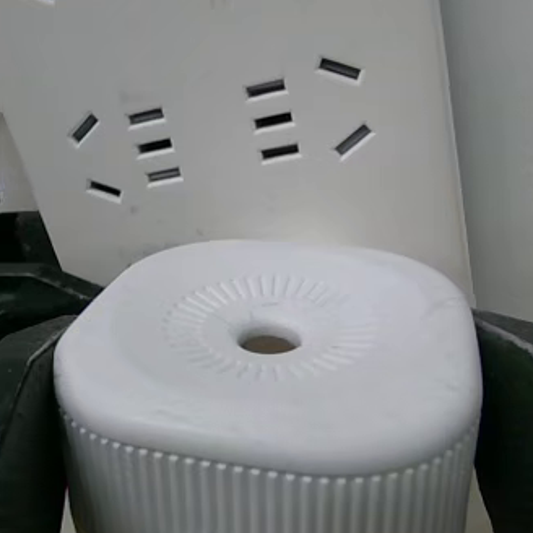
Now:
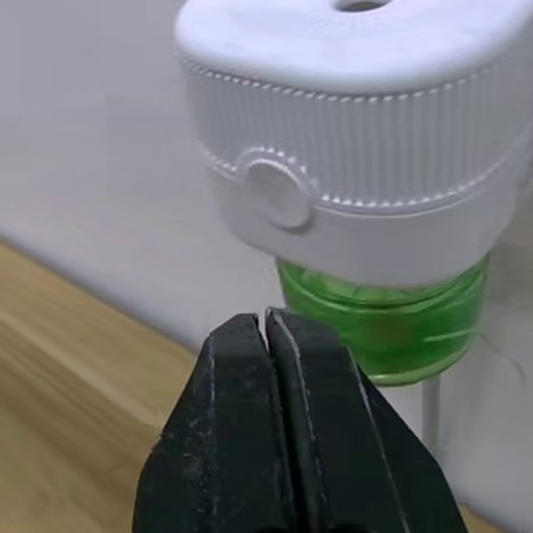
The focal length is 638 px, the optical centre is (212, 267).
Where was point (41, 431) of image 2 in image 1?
out of view
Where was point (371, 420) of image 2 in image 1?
on the gripper
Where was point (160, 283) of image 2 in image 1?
hidden
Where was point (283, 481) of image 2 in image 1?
on the gripper
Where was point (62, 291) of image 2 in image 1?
out of view
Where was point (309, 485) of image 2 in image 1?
on the gripper
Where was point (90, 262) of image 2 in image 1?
out of view
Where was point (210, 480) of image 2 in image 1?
on the gripper
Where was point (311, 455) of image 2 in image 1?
on the gripper
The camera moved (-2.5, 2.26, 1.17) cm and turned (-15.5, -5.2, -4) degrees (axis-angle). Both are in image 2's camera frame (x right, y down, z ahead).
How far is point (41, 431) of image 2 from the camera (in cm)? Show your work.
Same point in image 1: out of view, so can't triangulate
Depth ≈ 37.4 cm
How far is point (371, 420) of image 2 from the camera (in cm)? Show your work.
Same point in image 1: it moves with the camera, so can't triangulate
Depth ≈ 6.8 cm
